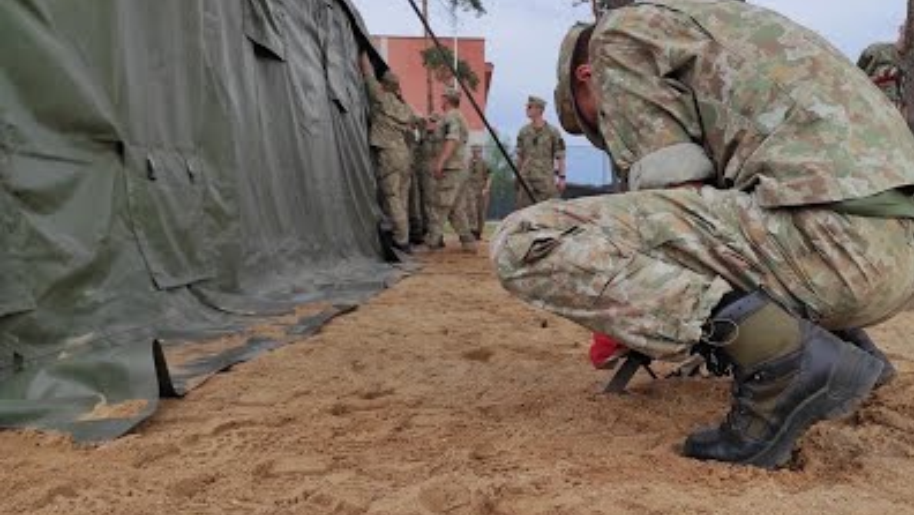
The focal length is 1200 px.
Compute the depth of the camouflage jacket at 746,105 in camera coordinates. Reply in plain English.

Maybe 5.7 ft.

